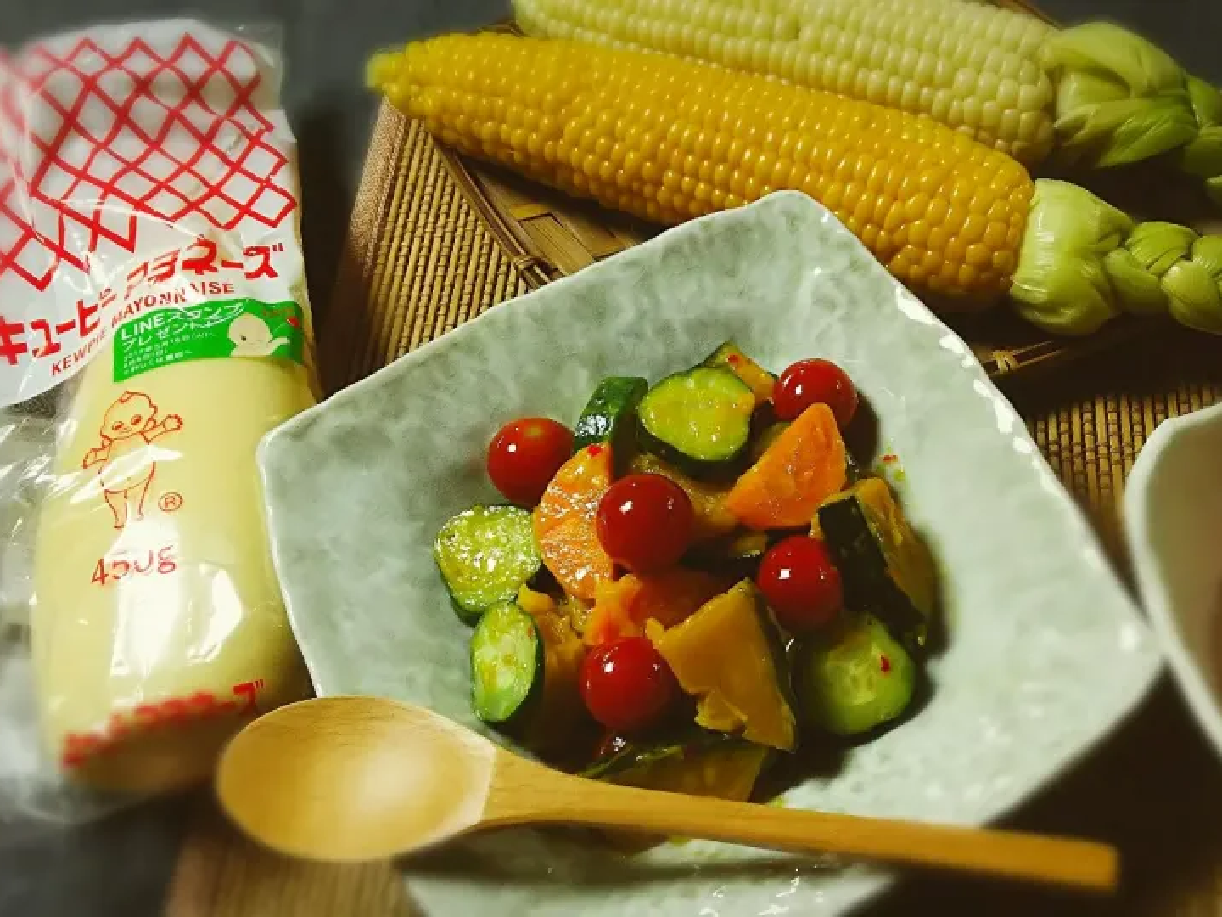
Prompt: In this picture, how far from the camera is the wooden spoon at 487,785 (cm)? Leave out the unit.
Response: 30.8

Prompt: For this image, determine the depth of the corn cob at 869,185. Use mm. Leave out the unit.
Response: 427

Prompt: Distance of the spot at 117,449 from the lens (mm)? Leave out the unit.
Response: 382

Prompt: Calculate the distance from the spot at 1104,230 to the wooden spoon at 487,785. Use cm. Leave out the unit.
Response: 23.5

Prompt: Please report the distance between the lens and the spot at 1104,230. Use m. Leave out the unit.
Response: 0.424

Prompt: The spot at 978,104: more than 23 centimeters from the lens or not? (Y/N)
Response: Y.

